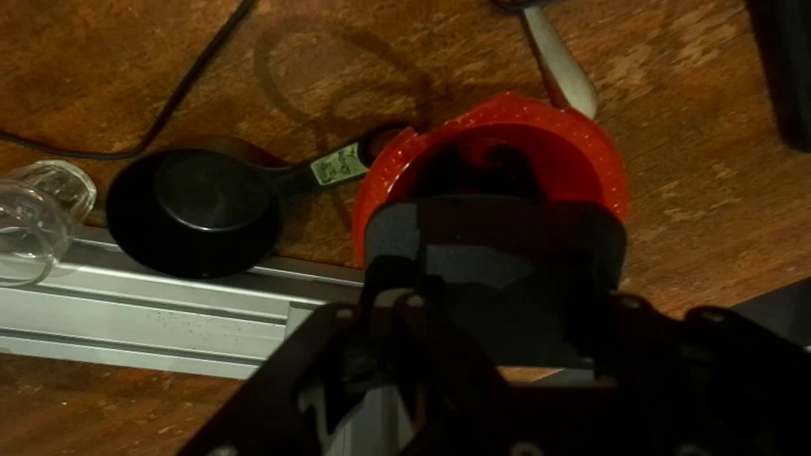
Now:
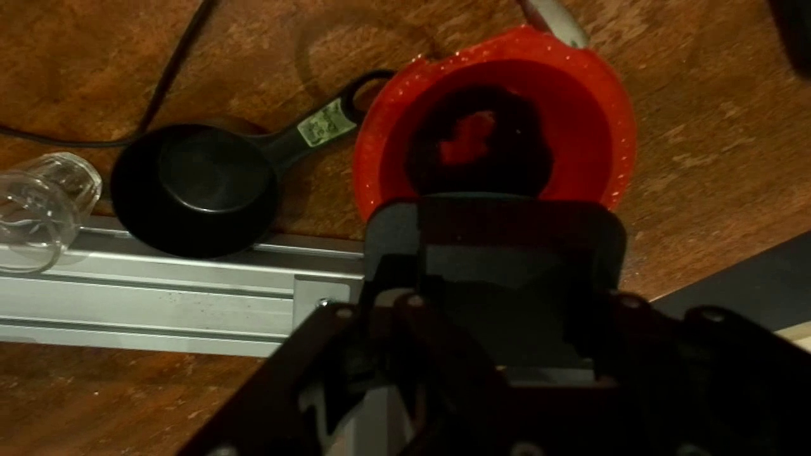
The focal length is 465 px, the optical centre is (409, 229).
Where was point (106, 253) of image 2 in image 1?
[97, 267]
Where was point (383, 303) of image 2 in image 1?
on the gripper
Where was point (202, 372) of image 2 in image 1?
[179, 387]
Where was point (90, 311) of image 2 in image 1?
[72, 324]
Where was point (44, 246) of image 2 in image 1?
[32, 256]
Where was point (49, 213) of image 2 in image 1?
[40, 223]
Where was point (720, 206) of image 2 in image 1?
[704, 258]
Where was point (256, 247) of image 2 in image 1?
[251, 269]
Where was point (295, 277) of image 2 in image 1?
[290, 304]
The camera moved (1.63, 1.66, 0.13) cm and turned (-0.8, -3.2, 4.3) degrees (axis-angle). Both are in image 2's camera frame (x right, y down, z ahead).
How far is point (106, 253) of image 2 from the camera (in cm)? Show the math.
Match in image 1: (97, 267)
Lens distortion: small
Without the rotation = (97, 267) rotated by (0.8, 3.2, -4.3) degrees = (137, 281)
Parallax in x = 137 − 106 = 31 px
Pixels from centre = 137 − 409 = -272 px
Depth = (focal length × move right − pixels from centre × move ahead) ÷ parallax = (465 × 1.63 − (-272) × 0.13) ÷ 31 = (757.95 − (-35.36)) ÷ 31 = 793.31 ÷ 31 = 25.6 cm
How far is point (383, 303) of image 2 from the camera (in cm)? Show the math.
Match in image 1: it moves with the camera, so can't triangulate
Depth by eye ≈ 14.2 cm
